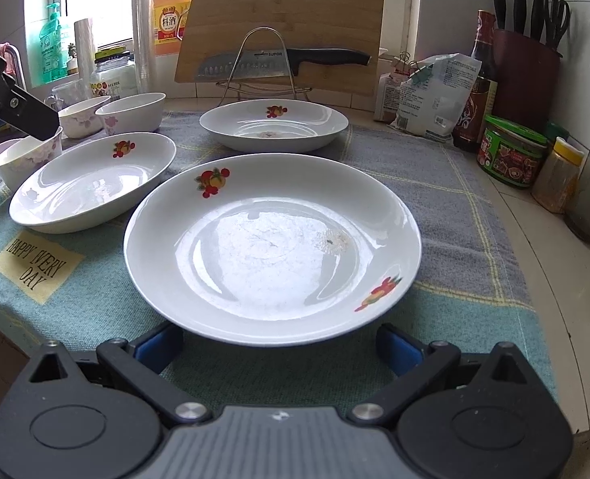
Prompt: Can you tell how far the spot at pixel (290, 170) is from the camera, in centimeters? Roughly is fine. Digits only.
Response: 24

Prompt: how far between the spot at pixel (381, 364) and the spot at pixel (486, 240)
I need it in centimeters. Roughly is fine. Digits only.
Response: 16

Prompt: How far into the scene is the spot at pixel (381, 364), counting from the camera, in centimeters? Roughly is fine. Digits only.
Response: 14

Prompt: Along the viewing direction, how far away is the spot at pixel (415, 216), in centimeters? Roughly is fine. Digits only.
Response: 24

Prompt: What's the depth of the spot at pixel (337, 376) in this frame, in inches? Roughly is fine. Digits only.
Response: 5

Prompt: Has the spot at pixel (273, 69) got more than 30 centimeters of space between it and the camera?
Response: yes

